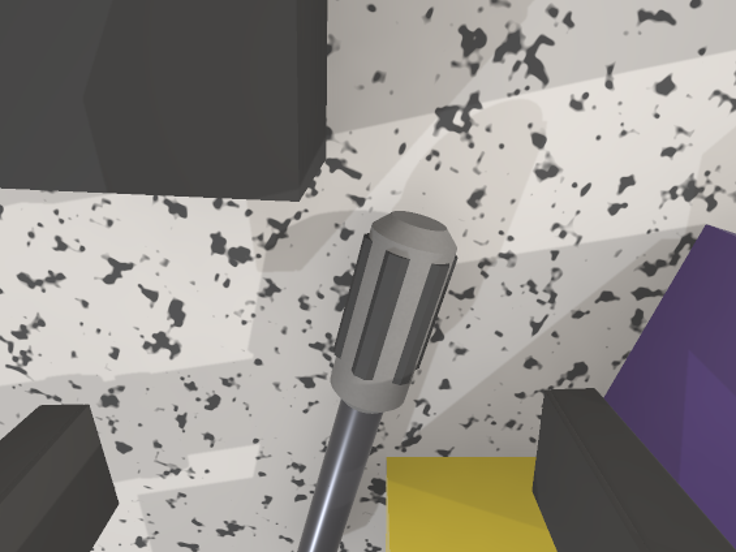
- i need the depth for point column 310, row 448
[centimeters]
- 11.8 centimeters
- What depth would a depth sensor at the camera report for the screwdriver seen at column 373, row 367? [centimeters]
- 8.9 centimeters
- Roughly how far is the screwdriver seen at column 373, row 367 from point column 310, row 448 in the actual scene? [centimeters]
- 4.2 centimeters
- How far off is point column 334, row 307 from whoever took this picture? [centimeters]
- 10.4 centimeters
- What's the camera's distance to point column 612, row 155? [centimeters]
- 9.2 centimeters
- Can you measure point column 9, row 231 to point column 215, row 318? [centimeters]
- 4.4 centimeters
- Estimate depth: point column 215, row 318. [centimeters]
- 10.5 centimeters
- What distance is point column 9, row 231 from the camera at? [centimeters]
- 9.8 centimeters
